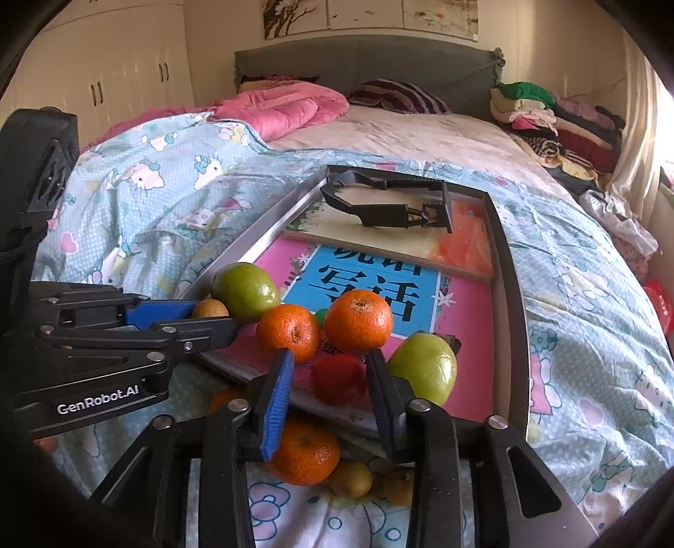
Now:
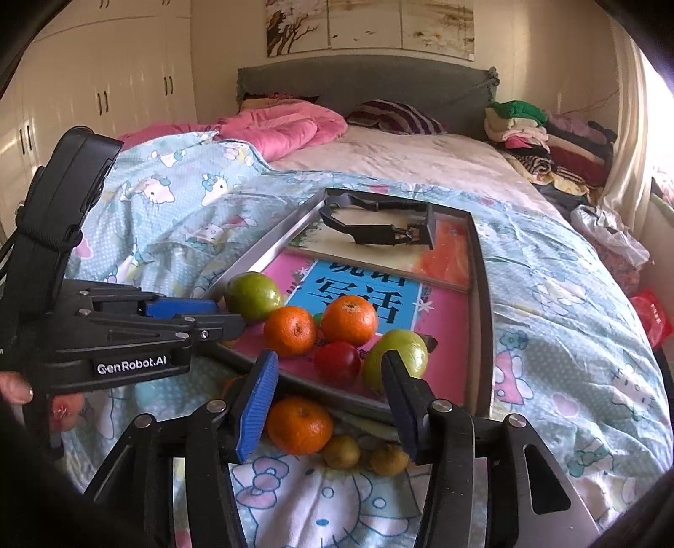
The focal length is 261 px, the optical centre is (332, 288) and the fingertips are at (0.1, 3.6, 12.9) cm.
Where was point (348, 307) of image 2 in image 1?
[357, 306]
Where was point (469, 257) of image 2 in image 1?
[490, 242]
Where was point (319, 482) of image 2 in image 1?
[325, 512]
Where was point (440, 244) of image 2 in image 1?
[458, 227]
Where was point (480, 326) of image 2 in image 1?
[508, 323]
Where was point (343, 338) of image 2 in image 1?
[352, 343]
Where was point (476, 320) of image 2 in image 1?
[502, 316]
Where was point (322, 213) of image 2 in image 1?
[324, 192]
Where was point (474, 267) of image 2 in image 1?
[497, 253]
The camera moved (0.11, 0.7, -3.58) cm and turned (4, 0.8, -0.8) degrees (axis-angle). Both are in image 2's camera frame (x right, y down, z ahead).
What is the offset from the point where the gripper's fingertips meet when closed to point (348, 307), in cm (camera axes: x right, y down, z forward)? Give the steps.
In image 1: (357, 306)
Lens distortion: small
Corrected for the turn = (357, 306) rotated by (-4, -0.8, 0.8) degrees = (353, 325)
Disparity in y = 325 - 307 = 18 px
Pixels from centre = 325 - 288 = 37 px
Depth = (focal length * move down - pixels from centre * move ahead) / disparity = (261 * 0.7 - 37 * (-3.58)) / 18 = (182.7 - (-132.46)) / 18 = 315.16 / 18 = 17.5 cm
Right of the camera = (x - centre x) * depth / focal length = (348 - 332) * 17.5 / 261 = 1.1 cm
Down from the camera = (y - centre y) * depth / focal length = (307 - 288) * 17.5 / 261 = 1.3 cm
From the fingertips = (right, down, depth) - fingertips = (1.1, 1.3, 17.5) - (0.1, 3.6, 12.9) = (1.0, -2.3, 4.6) cm
Would the fingertips close on that exact spot? no
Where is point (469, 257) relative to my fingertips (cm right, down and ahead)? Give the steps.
In image 1: (490, 242)
Lens distortion: too large to triangulate
Depth by eye ≈ 27.0 cm
Right of the camera ≈ 15.8 cm
Down from the camera ≈ -3.6 cm
From the fingertips = (right, down, depth) - fingertips = (15.8, -3.6, 27.0) - (0.1, 3.6, 12.9) = (15.7, -7.2, 14.1) cm
Would the fingertips close on that exact spot? no
